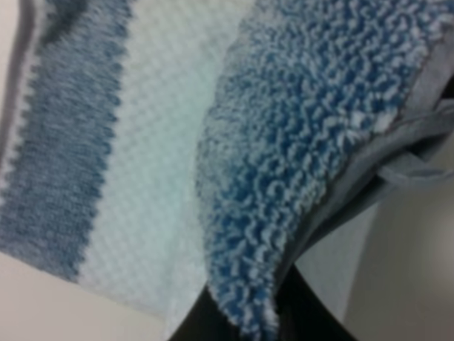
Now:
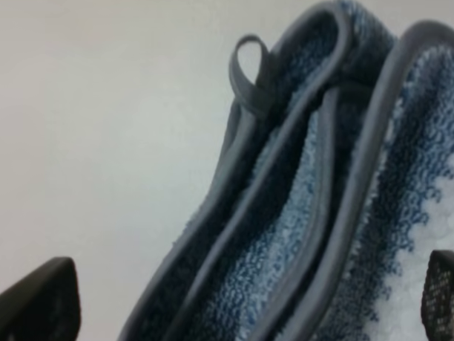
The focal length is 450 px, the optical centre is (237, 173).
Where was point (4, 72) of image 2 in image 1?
out of view
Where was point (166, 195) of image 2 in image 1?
out of view
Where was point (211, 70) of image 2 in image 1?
out of view
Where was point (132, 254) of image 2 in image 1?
out of view
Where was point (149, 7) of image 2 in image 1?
out of view
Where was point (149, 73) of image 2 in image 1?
out of view
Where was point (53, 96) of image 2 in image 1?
out of view
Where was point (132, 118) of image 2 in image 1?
out of view
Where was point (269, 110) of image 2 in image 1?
out of view
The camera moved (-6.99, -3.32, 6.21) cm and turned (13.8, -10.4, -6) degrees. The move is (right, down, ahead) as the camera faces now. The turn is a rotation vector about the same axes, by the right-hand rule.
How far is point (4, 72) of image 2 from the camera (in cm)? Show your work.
Same point in image 1: out of view, so can't triangulate
Depth by eye ≈ 27.2 cm
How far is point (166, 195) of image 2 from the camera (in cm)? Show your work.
Same point in image 1: out of view, so can't triangulate
Depth by eye ≈ 23.7 cm
